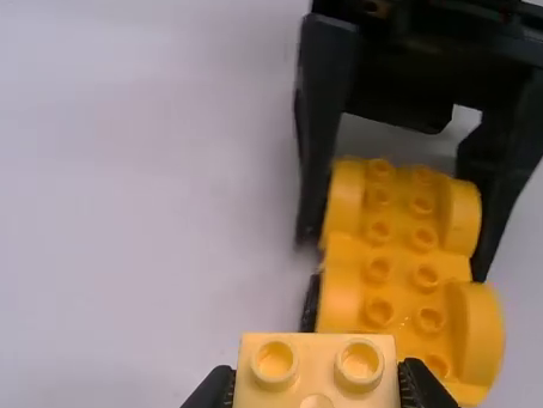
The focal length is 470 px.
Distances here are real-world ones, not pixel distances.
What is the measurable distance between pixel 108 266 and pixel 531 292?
6.45 inches

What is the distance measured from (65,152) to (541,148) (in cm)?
19.0

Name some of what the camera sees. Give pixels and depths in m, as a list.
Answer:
- pale yellow block (317, 407): 0.086 m

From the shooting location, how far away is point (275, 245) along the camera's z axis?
18.4 centimetres

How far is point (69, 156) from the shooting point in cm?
20.6

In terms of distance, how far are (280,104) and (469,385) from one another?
0.532ft

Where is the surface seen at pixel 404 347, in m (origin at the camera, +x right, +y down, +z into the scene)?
(0.040, 0.043, 0.136)

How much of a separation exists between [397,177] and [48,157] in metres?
0.145

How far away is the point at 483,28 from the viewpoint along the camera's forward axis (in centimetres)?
16.2

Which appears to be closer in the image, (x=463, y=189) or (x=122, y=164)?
(x=463, y=189)

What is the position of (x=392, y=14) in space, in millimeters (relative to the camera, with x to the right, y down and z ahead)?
(44, -69, 169)

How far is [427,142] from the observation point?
235 mm

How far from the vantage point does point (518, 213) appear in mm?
206

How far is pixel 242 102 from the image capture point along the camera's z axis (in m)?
0.242

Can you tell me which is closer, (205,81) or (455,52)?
(455,52)

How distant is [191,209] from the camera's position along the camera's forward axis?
19.2 cm

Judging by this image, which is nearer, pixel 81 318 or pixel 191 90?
pixel 81 318

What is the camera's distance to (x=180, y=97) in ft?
0.785
